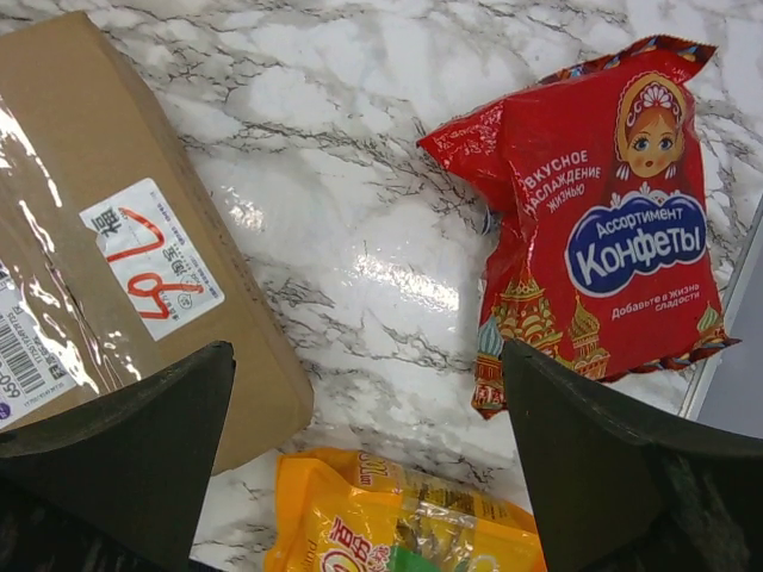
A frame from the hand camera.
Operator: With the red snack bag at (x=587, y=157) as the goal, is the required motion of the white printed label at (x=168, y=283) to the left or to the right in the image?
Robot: Right.
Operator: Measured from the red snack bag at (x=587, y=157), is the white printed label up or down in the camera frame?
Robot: Down.
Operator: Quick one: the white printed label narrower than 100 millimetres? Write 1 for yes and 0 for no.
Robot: 1
